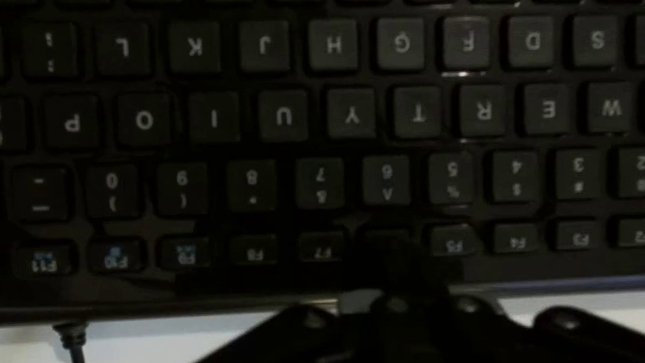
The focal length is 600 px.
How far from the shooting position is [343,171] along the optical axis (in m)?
0.17

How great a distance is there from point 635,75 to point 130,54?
0.471ft

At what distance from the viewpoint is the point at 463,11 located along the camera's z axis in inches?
6.81

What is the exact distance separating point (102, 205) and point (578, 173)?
5.30 inches

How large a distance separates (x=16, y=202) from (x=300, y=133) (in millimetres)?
78

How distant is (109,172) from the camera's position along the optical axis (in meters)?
0.16

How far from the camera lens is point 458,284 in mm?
176

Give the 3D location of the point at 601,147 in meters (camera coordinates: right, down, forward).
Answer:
(0.081, -0.010, 0.181)

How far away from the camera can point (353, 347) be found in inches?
4.76

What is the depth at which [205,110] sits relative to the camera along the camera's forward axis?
0.16m

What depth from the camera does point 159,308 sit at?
16.4cm

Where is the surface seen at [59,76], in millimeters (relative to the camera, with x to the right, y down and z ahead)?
(-69, -28, 155)

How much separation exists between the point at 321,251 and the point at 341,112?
0.04 m

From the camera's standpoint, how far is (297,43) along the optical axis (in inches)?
6.53

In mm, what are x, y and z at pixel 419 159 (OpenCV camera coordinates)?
(27, -6, 172)

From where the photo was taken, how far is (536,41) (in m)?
0.17

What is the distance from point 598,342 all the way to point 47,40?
0.15 meters

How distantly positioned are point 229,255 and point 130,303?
0.03 m
